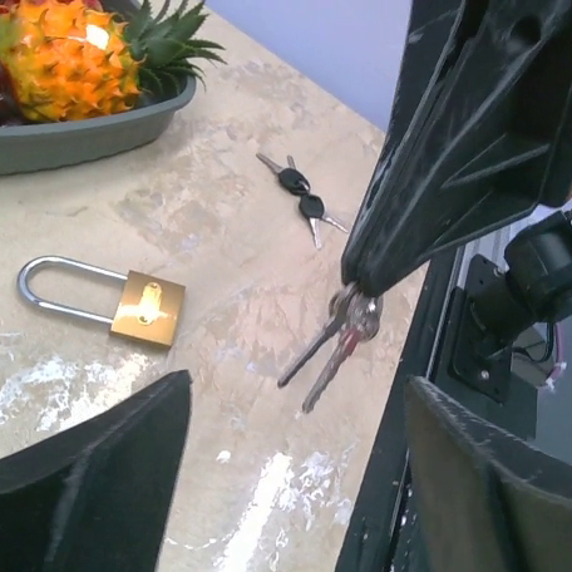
Which direction, left or right, would a camera pan that heads away from the dark tray seen at 53,141?
right

With pixel rows counted downward from the top edge, which has the smaller row number, the toy pineapple seen at 69,55 or the brass padlock seen at 149,310?
the toy pineapple

With y measured downward from the top of the image, whose center has the higher y number, the toy pineapple seen at 69,55 or the brass padlock seen at 149,310?
the brass padlock

